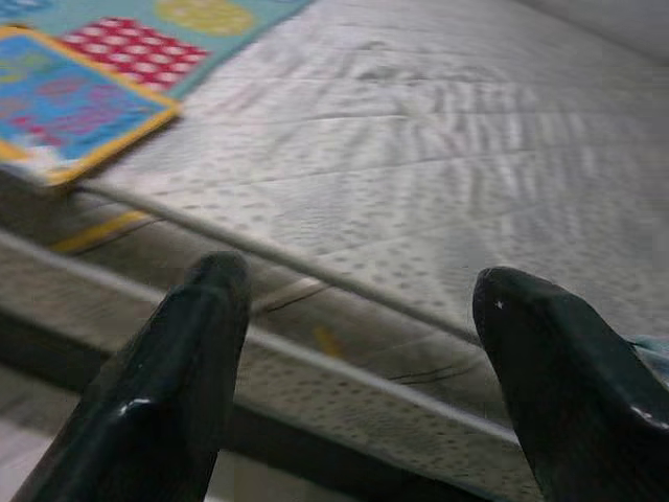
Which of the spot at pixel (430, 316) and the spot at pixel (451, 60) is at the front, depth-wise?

It's the spot at pixel (430, 316).

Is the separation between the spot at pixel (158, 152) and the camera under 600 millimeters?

yes

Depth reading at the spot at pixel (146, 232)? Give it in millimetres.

The camera is 330 millimeters from the spot at pixel (146, 232).

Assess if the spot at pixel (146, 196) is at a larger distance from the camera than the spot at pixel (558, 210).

no

